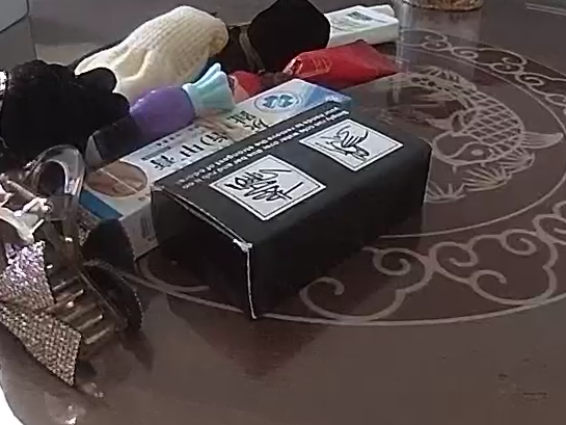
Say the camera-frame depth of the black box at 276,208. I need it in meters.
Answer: ~0.219 meters.
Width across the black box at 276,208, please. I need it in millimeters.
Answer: ~61 millimeters.
